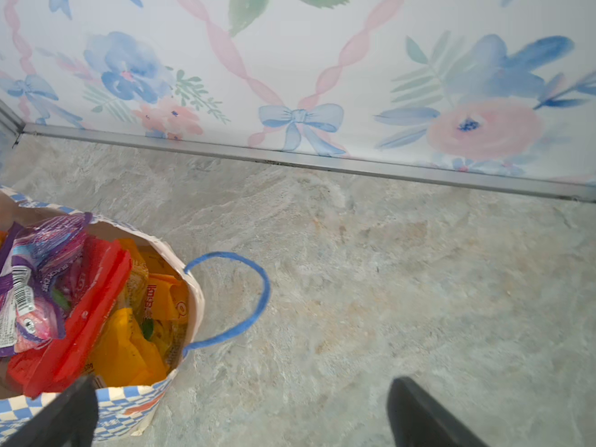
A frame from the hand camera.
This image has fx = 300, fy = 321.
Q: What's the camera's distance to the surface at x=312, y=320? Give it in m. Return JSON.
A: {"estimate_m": 0.48}
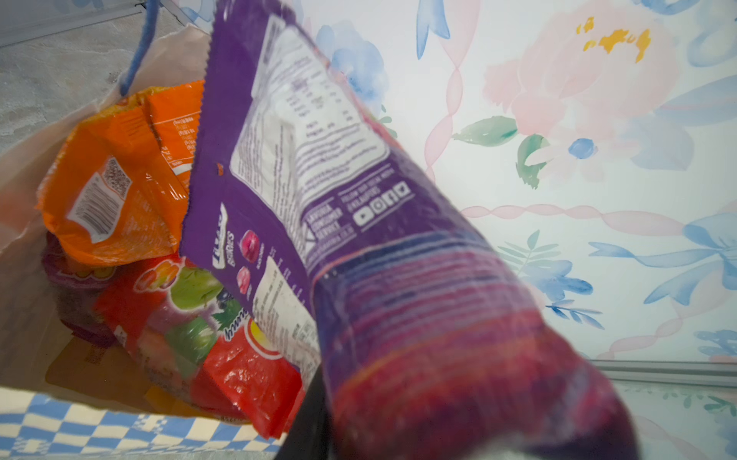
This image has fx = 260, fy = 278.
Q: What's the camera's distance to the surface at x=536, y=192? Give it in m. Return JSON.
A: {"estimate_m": 0.42}
